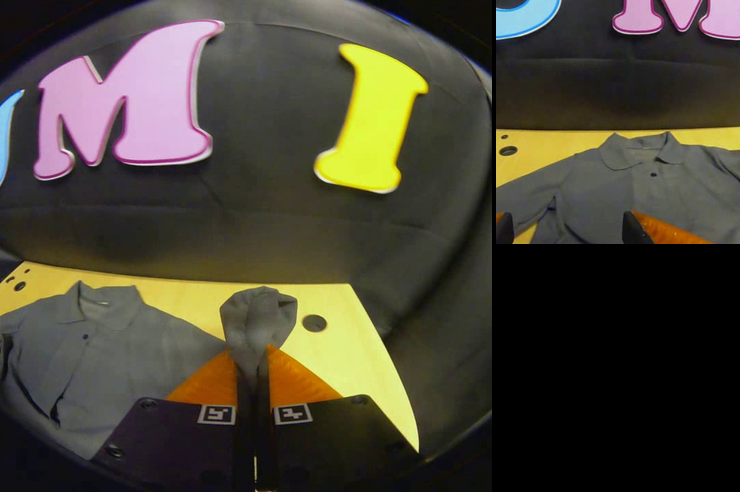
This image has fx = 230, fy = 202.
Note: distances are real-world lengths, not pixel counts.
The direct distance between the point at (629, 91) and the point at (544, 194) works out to 355 mm.
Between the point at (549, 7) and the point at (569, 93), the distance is 257 mm.
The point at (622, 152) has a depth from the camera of 566 mm.
